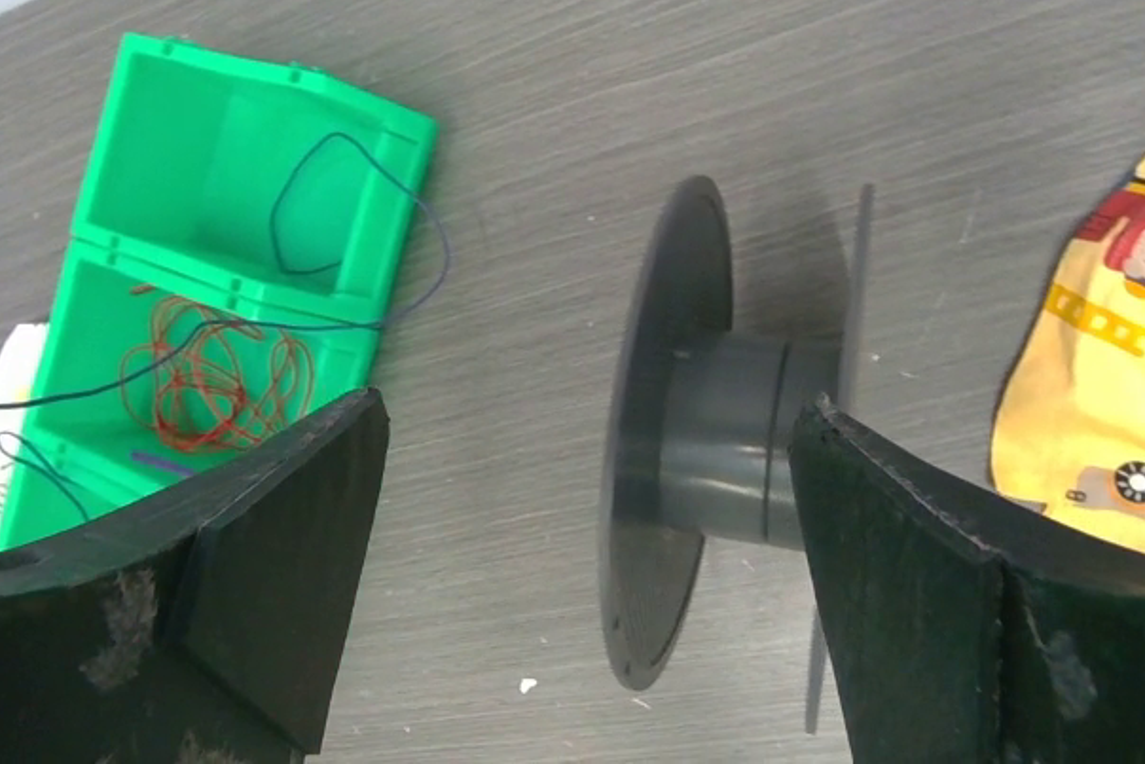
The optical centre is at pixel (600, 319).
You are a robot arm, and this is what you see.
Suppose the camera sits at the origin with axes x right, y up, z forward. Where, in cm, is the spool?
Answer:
(4.2, -2.3, 29.2)
